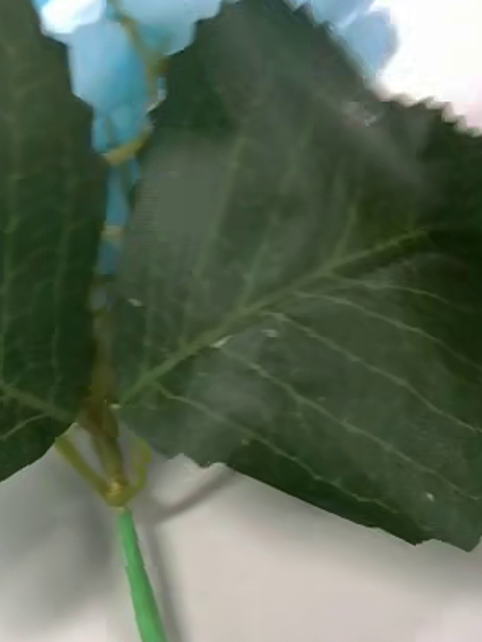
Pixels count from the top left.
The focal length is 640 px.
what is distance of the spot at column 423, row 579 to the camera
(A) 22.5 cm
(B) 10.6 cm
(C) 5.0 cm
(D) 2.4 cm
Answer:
B
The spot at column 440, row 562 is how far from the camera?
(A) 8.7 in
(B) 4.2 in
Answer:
B
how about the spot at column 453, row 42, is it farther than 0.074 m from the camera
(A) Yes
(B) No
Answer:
A
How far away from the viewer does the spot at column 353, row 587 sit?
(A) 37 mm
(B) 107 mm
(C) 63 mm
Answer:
B
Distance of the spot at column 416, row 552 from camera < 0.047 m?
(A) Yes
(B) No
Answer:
B
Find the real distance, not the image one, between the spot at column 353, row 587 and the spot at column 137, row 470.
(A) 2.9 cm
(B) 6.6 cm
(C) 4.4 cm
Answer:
C
